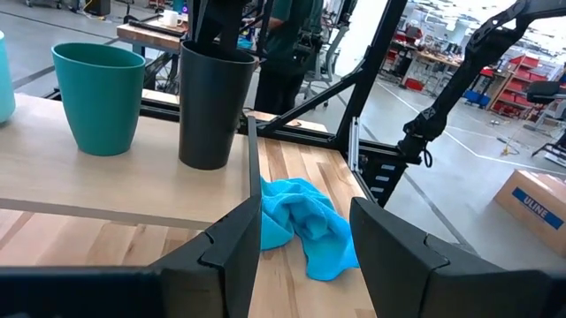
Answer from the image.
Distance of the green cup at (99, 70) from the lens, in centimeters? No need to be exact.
25 centimeters.
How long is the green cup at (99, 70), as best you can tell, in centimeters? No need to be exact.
12 centimeters.
